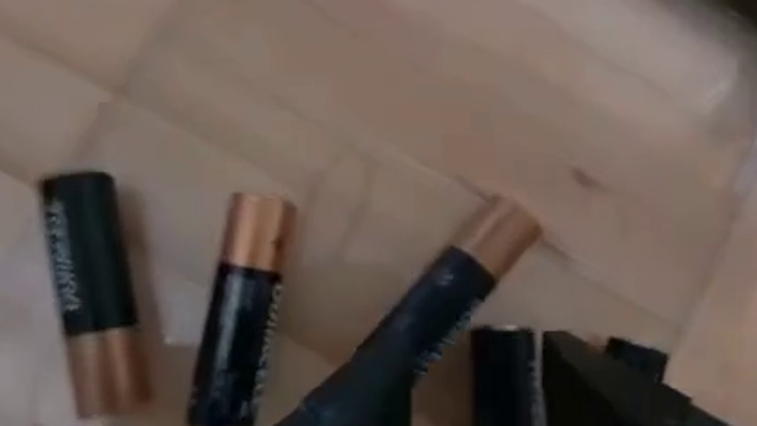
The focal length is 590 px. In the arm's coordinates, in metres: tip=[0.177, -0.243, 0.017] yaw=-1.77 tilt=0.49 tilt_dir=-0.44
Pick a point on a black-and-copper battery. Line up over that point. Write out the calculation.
Black-and-copper battery: pixel (457, 296)
Where the gripper would land: (460, 351)
Gap right in the picture ≈ -0.001 m
Gap up in the picture ≈ 0.011 m
Picture right, in the arm's axes = (cos(yaw), sin(yaw)) = (cos(-1.77), sin(-1.77)) = (-0.198, -0.980)
Picture up, in the arm's axes = (-sin(yaw), cos(yaw)) = (0.980, -0.198)
Move = gap right · picture right + gap up · picture up = -0.001 · (-0.198, -0.980) + 0.011 · (0.980, -0.198) = (0.011, -0.001) m
Target = tip + move = (0.177, -0.243) + (0.011, -0.001) = (0.188, -0.244) m
Distance to move = √(0.011² + (-0.001)²) = 0.011 m
Already lined up (within 0.02 m)? 0.011 < 0.02, so yes
